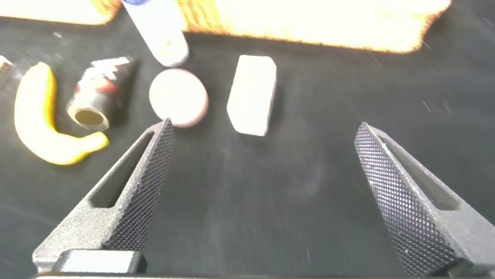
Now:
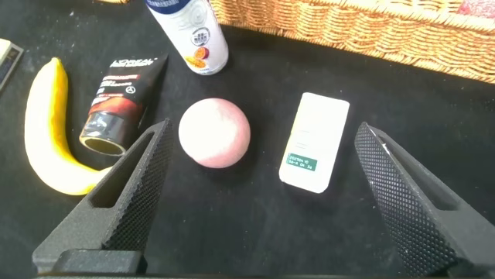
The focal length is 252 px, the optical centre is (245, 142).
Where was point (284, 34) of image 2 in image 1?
[230, 34]
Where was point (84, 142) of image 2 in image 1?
[74, 116]
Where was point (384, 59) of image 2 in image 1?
[302, 43]
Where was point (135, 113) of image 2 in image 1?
[115, 92]
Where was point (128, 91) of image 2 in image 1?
[110, 78]
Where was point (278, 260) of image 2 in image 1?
[236, 185]
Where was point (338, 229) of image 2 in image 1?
[279, 155]
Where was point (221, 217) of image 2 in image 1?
[189, 162]
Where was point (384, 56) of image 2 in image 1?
[302, 40]
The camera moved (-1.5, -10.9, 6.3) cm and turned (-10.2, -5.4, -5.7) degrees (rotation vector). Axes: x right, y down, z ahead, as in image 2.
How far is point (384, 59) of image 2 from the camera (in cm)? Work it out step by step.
Match in image 1: (302, 43)
Lens distortion: small
Corrected for the turn = (302, 43) rotated by (10.2, 5.4, 5.7) degrees = (348, -9)
Parallax in y = -9 − 59 = -68 px
Pixels from centre = -9 − 142 = -151 px
Depth = (focal length × move down − pixels from centre × move ahead) ÷ parallax = (252 × (-10.9) − (-151) × 6.3) ÷ (-68) = (-2746.8 − (-951.3)) ÷ (-68) = -1795.5 ÷ (-68) = 26.4 cm
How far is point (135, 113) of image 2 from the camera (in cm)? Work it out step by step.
Match in image 1: (115, 92)
Lens distortion: small
Corrected for the turn = (115, 92) rotated by (10.2, 5.4, 5.7) degrees = (145, 34)
Parallax in y = 34 − 113 = -79 px
Pixels from centre = 34 − 142 = -108 px
Depth = (focal length × move down − pixels from centre × move ahead) ÷ parallax = (252 × (-10.9) − (-108) × 6.3) ÷ (-79) = (-2746.8 − (-680.4)) ÷ (-79) = -2066.4 ÷ (-79) = 26.2 cm
